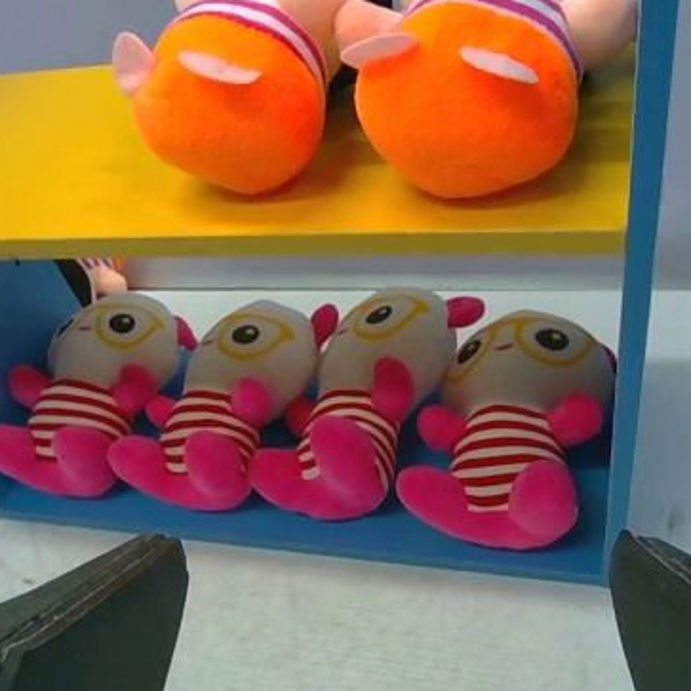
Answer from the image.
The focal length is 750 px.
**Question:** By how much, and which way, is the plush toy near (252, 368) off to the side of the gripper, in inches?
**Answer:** Something like 4.1in to the left.

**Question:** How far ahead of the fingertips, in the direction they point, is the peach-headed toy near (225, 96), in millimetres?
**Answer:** 215mm in the pointing direction.

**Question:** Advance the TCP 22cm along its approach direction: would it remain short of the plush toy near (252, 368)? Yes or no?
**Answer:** Yes.

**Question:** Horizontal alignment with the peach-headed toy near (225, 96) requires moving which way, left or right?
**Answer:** Left for the peach-headed toy near (225, 96).

